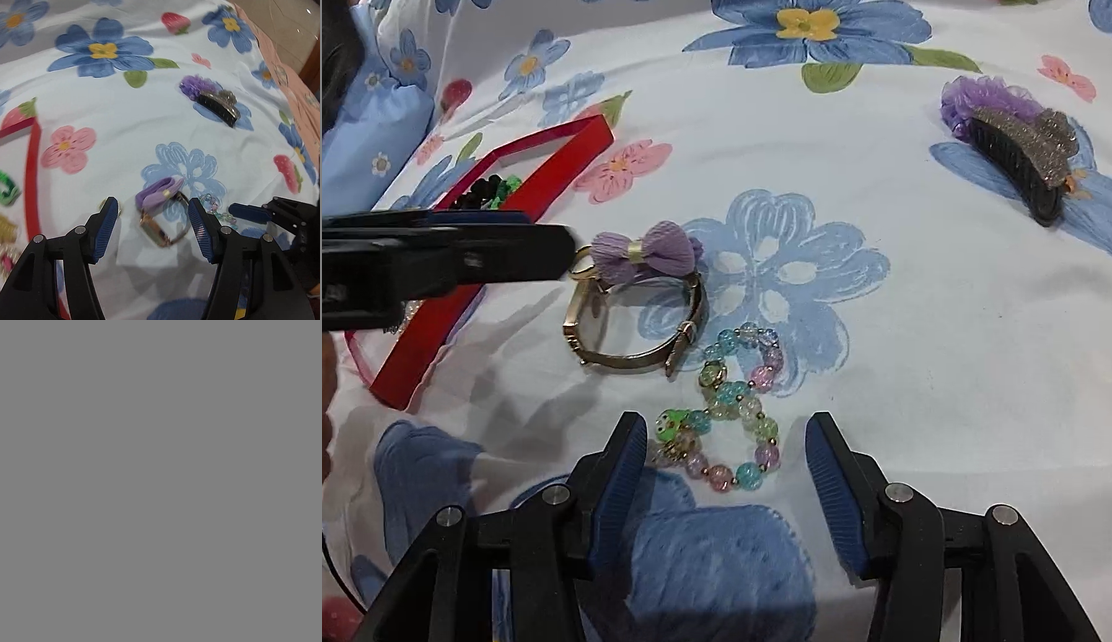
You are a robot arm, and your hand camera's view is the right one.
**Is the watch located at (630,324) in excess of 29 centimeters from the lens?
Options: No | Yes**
No

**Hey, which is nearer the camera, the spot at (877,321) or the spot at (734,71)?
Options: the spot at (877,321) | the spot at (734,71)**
the spot at (877,321)

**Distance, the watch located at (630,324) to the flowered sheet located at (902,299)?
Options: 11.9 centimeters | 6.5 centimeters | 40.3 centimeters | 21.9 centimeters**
11.9 centimeters

